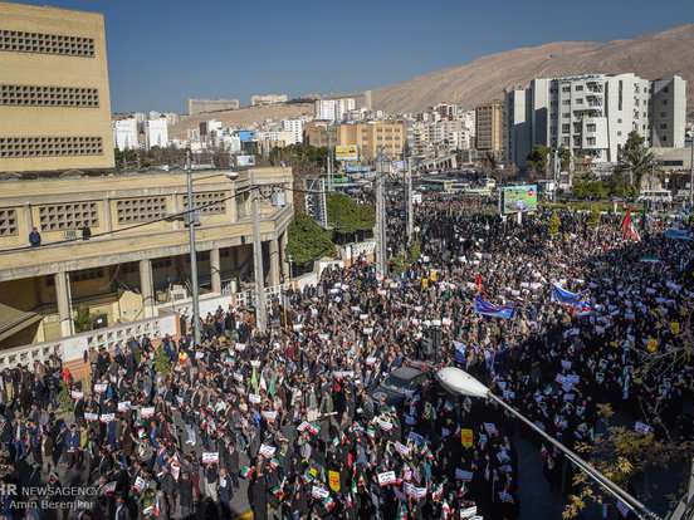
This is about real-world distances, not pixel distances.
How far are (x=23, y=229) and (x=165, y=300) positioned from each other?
7.80m

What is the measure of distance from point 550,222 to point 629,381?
1120 inches

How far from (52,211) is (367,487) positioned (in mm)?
20160

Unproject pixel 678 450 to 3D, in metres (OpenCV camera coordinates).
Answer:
(4.70, 2.70, 9.15)

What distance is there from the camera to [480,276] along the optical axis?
29550 millimetres

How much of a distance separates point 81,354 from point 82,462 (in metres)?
8.21

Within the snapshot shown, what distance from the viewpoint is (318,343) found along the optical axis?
21.0m

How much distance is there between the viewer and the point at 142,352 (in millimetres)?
22076

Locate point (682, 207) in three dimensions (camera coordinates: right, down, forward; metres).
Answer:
(32.61, -5.07, 62.69)

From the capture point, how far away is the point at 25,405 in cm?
1882

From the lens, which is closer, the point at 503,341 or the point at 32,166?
the point at 503,341

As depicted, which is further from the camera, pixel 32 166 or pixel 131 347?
pixel 32 166

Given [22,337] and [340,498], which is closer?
[340,498]

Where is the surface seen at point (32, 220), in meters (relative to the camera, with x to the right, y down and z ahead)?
(-12.77, -1.61, 26.18)

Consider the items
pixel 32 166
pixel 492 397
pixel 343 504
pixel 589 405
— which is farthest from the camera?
pixel 32 166

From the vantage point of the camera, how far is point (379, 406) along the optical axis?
52.8 feet

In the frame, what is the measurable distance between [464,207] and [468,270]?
104ft

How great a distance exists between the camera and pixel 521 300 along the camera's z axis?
24987 millimetres

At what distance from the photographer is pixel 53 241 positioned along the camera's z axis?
26.9 metres

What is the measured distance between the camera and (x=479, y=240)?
39.4 meters

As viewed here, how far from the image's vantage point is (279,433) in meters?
14.0

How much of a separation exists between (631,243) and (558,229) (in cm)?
783

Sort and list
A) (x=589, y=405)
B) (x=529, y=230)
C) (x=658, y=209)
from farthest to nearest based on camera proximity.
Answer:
(x=658, y=209), (x=529, y=230), (x=589, y=405)
